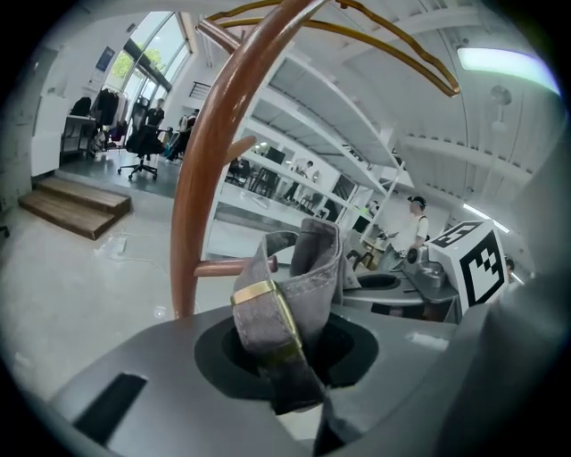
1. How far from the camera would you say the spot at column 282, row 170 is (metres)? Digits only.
1.000
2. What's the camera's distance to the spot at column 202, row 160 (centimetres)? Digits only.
8.2
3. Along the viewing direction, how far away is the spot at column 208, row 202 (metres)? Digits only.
0.104
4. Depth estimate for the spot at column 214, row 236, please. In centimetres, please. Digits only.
126.1
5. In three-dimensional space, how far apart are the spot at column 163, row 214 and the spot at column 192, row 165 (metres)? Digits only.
1.846
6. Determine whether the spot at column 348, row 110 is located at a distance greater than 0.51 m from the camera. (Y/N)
Y.
